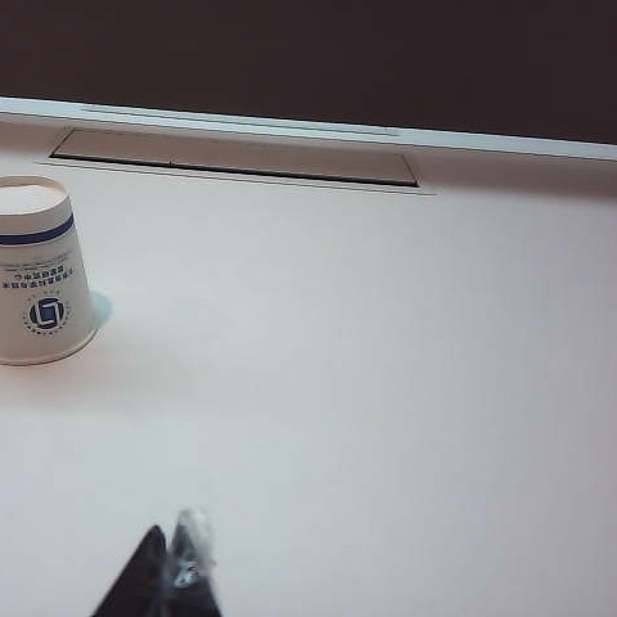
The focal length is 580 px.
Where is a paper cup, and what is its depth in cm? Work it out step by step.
Location: (34, 318)
Endpoints: (21, 176), (37, 362)
Size in pixels = √((37 − 21)² + (362 − 176)²) = 187 px
Actual size ≈ 10.4 cm
Distance = focal length × actual size / size in pixels = 580 × 10.4 / 187 = 32.3 cm
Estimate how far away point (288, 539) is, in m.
0.24
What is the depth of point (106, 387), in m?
0.32
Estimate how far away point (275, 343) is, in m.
0.36
